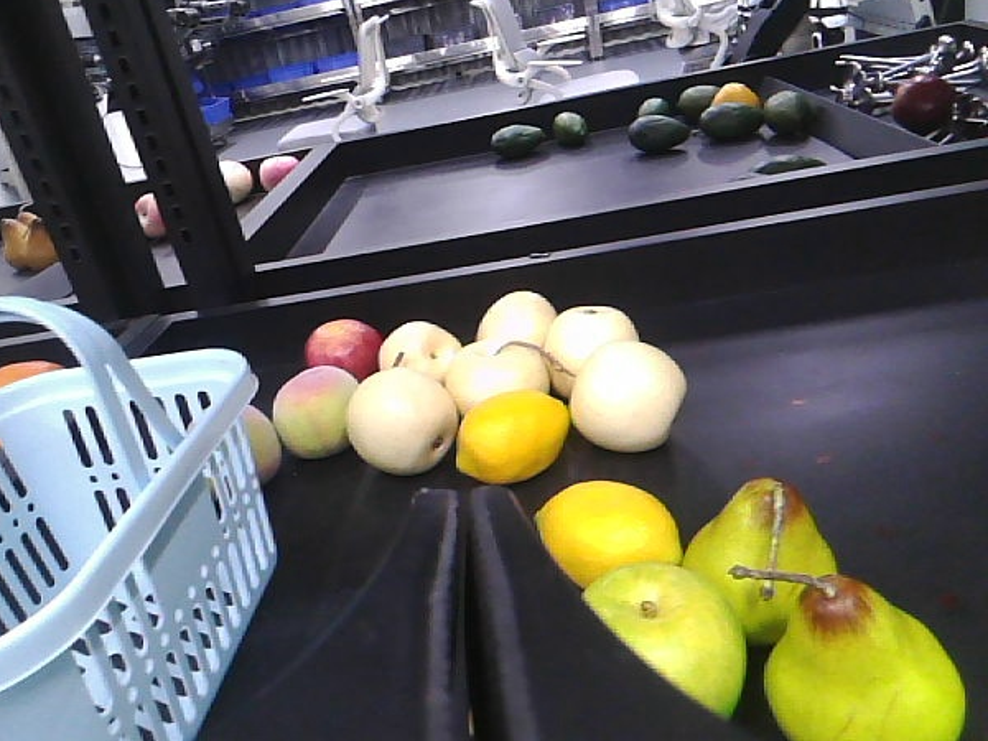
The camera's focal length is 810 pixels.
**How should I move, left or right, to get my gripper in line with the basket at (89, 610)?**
left

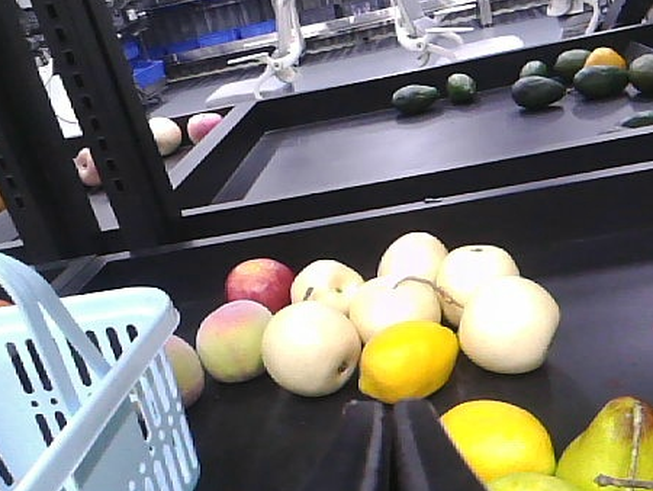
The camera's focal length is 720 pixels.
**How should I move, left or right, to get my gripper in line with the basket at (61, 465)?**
left

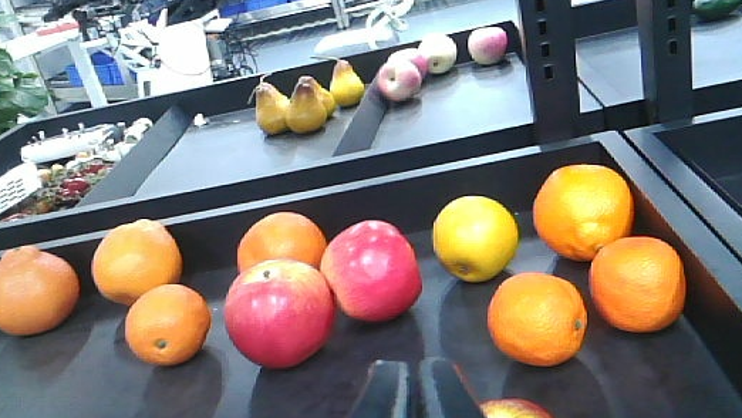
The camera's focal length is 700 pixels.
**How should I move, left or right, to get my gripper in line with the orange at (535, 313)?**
right

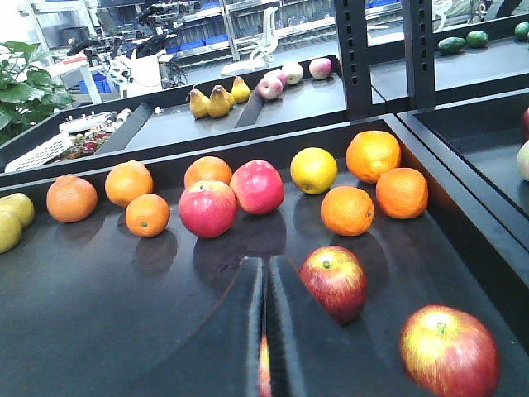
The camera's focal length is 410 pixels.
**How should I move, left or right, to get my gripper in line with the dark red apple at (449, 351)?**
right

